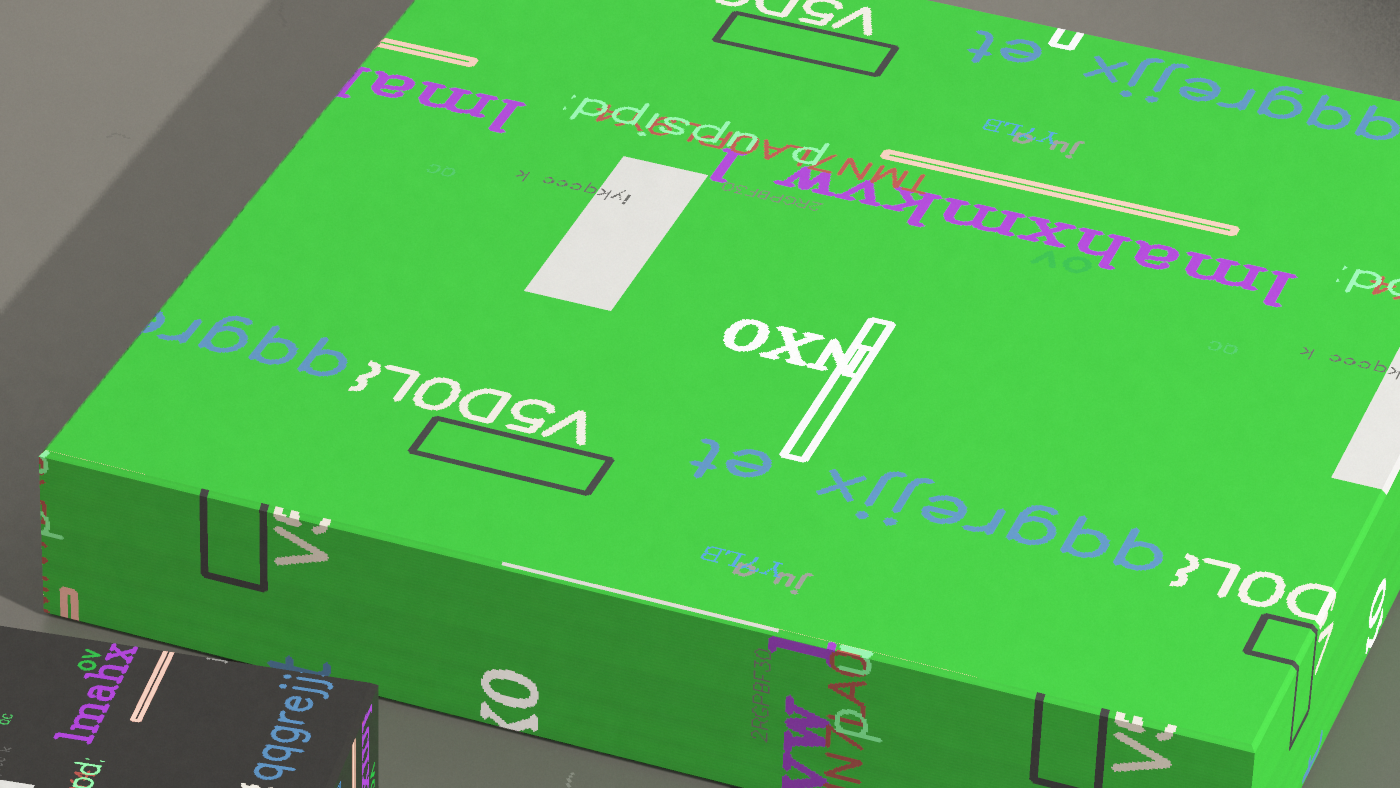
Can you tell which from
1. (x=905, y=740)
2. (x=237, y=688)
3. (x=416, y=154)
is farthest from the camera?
(x=416, y=154)

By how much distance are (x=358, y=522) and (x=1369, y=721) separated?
15.5cm

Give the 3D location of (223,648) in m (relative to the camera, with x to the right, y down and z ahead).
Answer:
(-0.072, 0.038, 0.985)

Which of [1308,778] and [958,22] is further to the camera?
[958,22]

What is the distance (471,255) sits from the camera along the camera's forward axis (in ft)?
3.367

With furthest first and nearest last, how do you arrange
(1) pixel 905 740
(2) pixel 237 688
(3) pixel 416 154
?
(3) pixel 416 154, (1) pixel 905 740, (2) pixel 237 688

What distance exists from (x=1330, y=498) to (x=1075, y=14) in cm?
19.6

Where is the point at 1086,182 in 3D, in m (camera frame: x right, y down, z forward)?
(0.062, -0.034, 1.049)

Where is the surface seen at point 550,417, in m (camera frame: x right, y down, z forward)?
(-0.023, 0.004, 0.989)

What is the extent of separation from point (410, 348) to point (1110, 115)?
134 millimetres

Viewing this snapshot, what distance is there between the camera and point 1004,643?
94.5 centimetres

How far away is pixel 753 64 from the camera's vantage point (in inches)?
42.39

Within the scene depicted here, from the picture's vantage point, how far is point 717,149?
105.4 centimetres

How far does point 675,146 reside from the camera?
1.055 metres

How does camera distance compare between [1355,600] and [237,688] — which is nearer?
[237,688]

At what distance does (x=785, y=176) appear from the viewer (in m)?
1.048

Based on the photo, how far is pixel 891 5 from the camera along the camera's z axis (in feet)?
3.589

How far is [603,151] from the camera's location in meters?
1.053

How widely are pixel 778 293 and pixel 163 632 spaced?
0.365ft

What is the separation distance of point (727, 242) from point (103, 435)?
0.110 meters

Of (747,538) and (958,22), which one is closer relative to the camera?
(747,538)

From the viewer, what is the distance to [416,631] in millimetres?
970

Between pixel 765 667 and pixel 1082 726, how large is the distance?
0.048 metres
